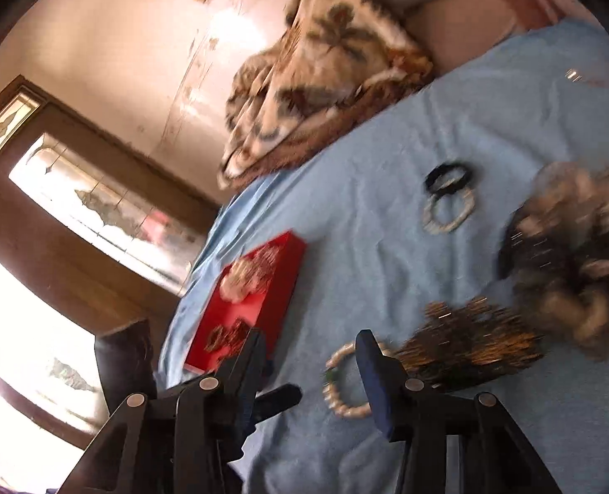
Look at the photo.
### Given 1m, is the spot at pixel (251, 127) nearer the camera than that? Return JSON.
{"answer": true}

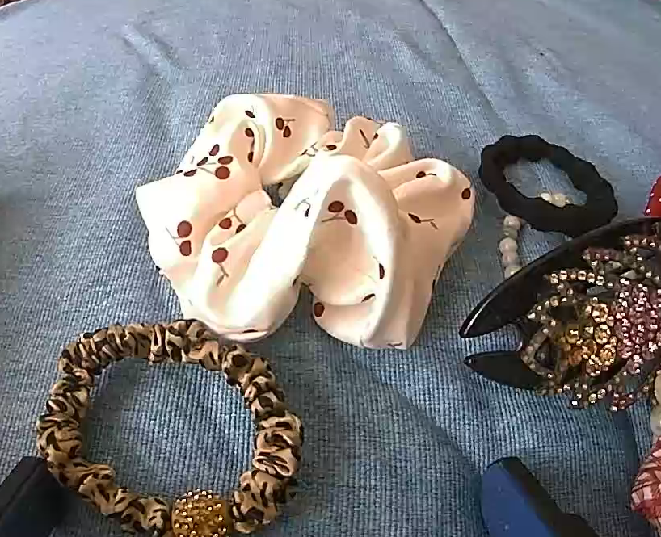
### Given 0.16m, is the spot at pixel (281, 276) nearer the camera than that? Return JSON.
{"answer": true}

